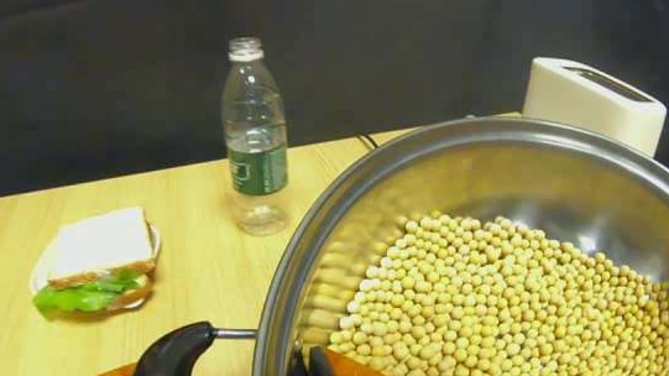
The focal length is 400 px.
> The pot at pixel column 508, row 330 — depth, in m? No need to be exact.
Its depth is about 0.18 m.
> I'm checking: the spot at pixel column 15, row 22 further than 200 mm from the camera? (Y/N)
Y.
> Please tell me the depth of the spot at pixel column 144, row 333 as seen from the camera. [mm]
I'd say 276 mm.
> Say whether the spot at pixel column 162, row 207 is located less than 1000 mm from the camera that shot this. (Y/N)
Y.
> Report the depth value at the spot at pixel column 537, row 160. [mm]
The camera is 217 mm from the spot at pixel column 537, row 160.
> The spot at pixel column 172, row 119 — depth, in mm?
Approximately 546 mm.
